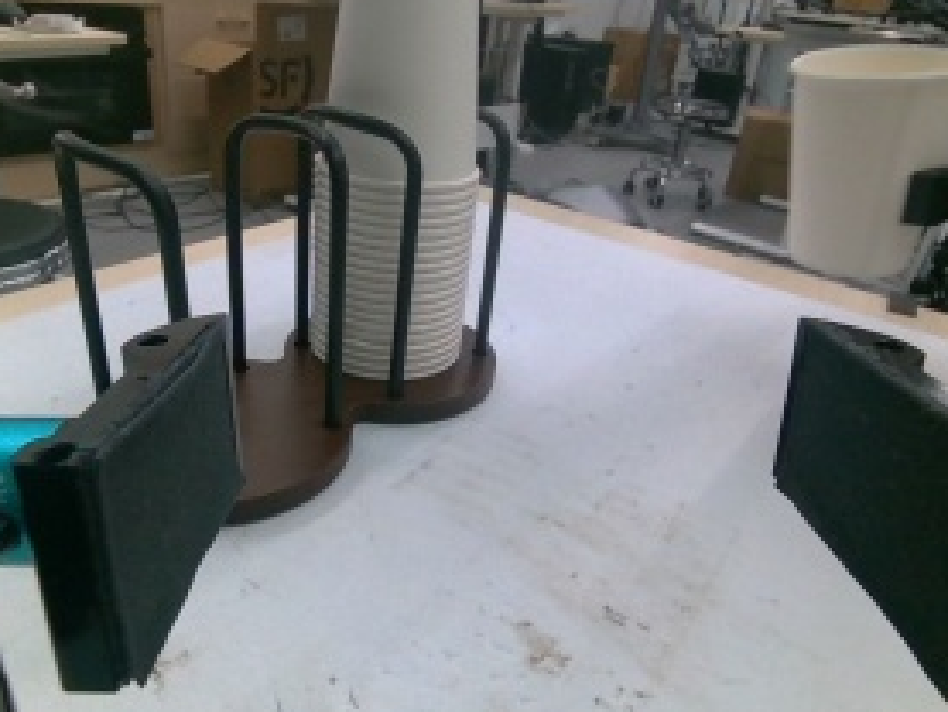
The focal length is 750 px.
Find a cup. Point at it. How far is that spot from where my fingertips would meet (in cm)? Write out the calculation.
Where the fingertips would meet: pixel (505, 401), depth ≈ 11.4 cm
Cup: pixel (888, 97), depth ≈ 30.4 cm
Ahead = object depth - fingertip depth = 30.4 - 11.4 = 19.0 cm
Right of the fingertips ≈ 17.4 cm
Down from the fingertips ≈ -11.3 cm
Straight-line distance = √(ahead² + right² + down²) = √(19.0² + 17.4² + (-11.3)²) = 28.1 cm
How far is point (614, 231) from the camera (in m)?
0.692
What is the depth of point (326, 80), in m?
2.603
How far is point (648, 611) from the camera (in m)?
0.254
